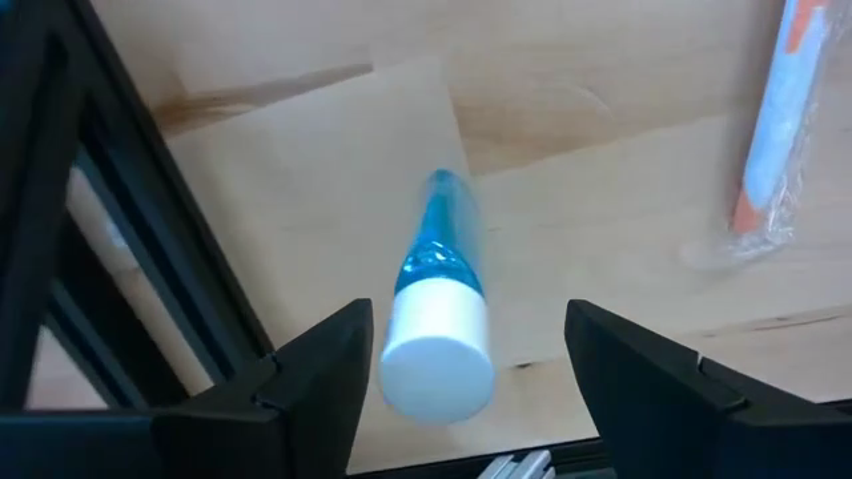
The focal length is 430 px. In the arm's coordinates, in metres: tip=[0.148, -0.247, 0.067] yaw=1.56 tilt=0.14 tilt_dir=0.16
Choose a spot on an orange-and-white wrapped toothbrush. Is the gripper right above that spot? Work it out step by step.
Orange-and-white wrapped toothbrush: at (776, 127)
Going straight down, the gripper lands at: (468, 318)
Error right in the image: about 0.103 m
Error up in the image: about 0.037 m
Image right, in the arm's axes = (cos(yaw), sin(yaw)) = (cos(1.56), sin(1.56)) = (0.011, 1.000)
Image up, in the arm's axes = (-sin(yaw), cos(yaw)) = (-1.000, 0.011)
Move = error right * image right + error up * image up = 0.103 * (0.011, 1.000) + 0.037 * (-1.000, 0.011) = (-0.036, 0.103) m
New position = tip + move = (0.148, -0.247) + (-0.036, 0.103) = (0.112, -0.144) m
Length of the move = sqrt((-0.036)^2 + 0.103^2) = 0.109 m
Lined up (within 0.02 m)? 0.109 >= 0.02, so no
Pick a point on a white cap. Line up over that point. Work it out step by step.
White cap: at (437, 319)
Going straight down, the gripper lands at: (468, 318)
Error right in the image: about -0.008 m
Error up in the image: about 0.016 m
Image right, in the arm's axes = (cos(yaw), sin(yaw)) = (cos(1.56), sin(1.56)) = (0.011, 1.000)
Image up, in the arm's axes = (-sin(yaw), cos(yaw)) = (-1.000, 0.011)
Move = error right * image right + error up * image up = -0.008 * (0.011, 1.000) + 0.016 * (-1.000, 0.011) = (-0.016, -0.008) m
New position = tip + move = (0.148, -0.247) + (-0.016, -0.008) = (0.132, -0.255) m
Length of the move = sqrt((-0.016)^2 + (-0.008)^2) = 0.018 m
Lined up to begin with (within 0.02 m)? 0.018 < 0.02, so yes
